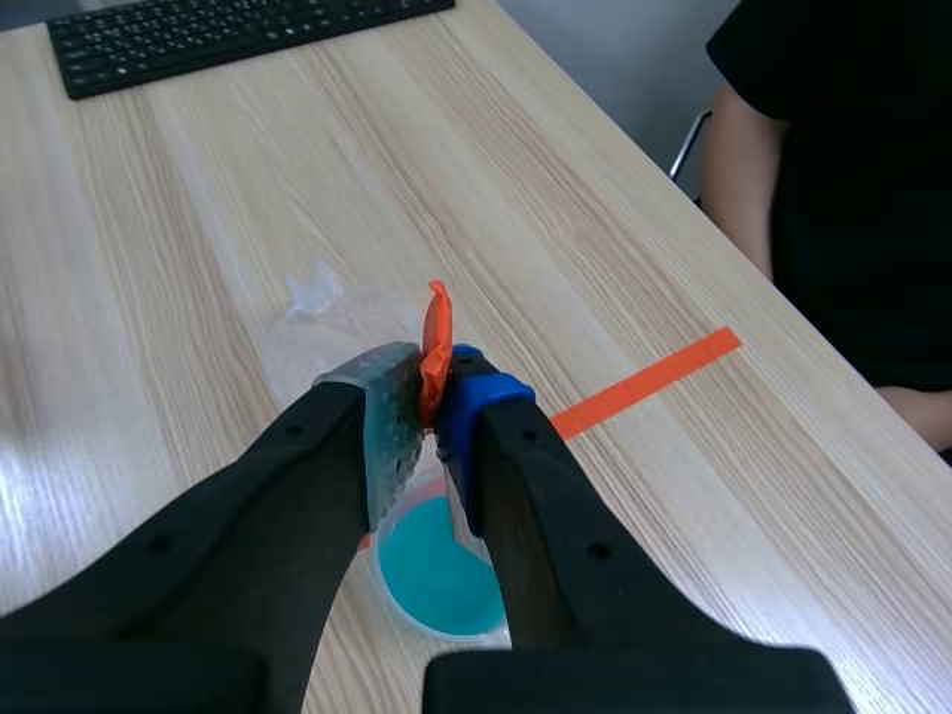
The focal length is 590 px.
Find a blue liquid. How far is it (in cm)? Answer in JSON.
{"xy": [438, 580], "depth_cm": 35.5}
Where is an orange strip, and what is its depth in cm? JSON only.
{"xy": [613, 400], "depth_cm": 43.6}
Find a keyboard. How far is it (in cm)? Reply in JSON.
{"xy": [127, 45], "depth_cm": 58.6}
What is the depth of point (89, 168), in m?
0.521
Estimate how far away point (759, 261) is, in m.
0.604
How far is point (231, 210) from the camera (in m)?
0.507
